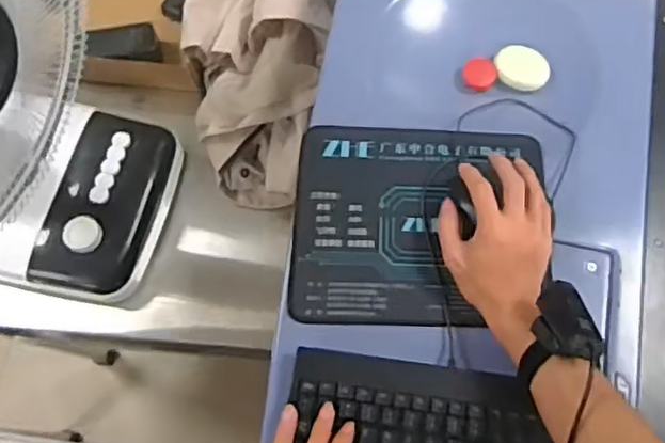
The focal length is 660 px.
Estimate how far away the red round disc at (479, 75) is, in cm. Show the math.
Endpoints: (460, 75), (498, 75)
Physical size ≈ 4.4 cm
Apparent size = 498 - 460 = 38 px
Distance = focal length * physical size / apparent size = 660 * 4.4 / 38 = 76.4 cm
